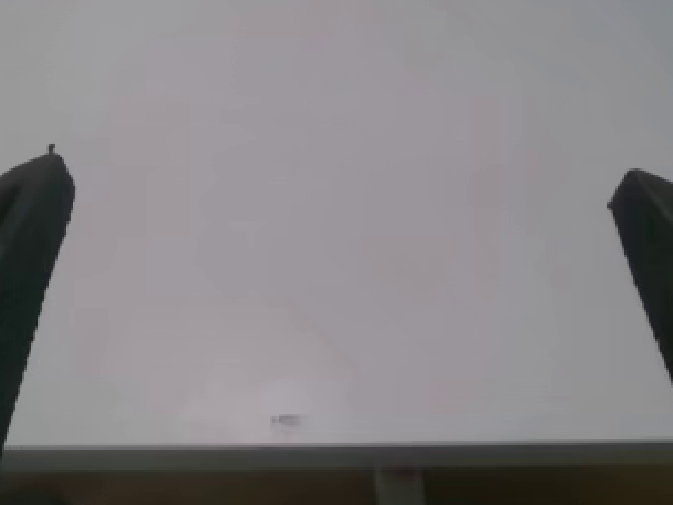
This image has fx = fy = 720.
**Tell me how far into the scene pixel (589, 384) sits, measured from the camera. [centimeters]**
The camera is 25.6 centimeters from pixel (589, 384).

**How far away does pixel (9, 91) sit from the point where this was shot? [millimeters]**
Close to 334 millimeters.

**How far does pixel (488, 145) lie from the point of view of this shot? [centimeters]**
Pixel (488, 145) sits about 32.8 centimeters away.

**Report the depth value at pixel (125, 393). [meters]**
The depth is 0.242 meters.

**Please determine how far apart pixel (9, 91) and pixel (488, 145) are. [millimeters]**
That's roughly 228 millimeters.

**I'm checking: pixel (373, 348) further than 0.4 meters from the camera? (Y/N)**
N

